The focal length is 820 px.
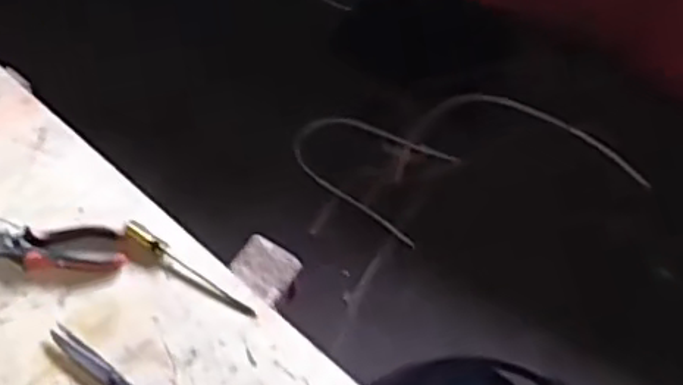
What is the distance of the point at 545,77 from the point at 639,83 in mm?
285

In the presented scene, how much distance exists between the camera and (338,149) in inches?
64.88

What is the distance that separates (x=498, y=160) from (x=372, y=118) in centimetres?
27.9

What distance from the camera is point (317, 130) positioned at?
5.424 feet

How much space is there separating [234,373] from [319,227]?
643mm

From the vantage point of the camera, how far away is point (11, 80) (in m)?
1.036

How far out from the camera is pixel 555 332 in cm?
154.0

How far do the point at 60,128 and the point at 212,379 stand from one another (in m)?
0.380

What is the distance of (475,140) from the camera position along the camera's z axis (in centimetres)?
172.1

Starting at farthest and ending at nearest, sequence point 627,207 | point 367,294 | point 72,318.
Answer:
point 627,207
point 367,294
point 72,318

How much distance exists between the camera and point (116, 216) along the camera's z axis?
97.2 cm

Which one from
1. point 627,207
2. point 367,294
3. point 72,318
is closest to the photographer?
point 72,318

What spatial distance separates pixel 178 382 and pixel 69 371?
12.0cm

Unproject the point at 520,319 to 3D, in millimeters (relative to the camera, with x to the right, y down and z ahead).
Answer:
(324, 232, 1568)

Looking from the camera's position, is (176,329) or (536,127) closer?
(176,329)

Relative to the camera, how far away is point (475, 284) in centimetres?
160.6

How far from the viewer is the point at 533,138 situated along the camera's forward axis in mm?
1709

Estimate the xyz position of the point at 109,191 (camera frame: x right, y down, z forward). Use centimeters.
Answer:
(-28.8, 0.0, 99.1)

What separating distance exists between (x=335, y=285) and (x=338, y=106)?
0.462 meters

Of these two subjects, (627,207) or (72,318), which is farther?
(627,207)

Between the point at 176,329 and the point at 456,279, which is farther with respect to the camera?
the point at 456,279

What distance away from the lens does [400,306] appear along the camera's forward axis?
153.5 cm

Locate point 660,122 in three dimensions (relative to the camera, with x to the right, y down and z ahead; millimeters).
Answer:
(705, -158, 1933)
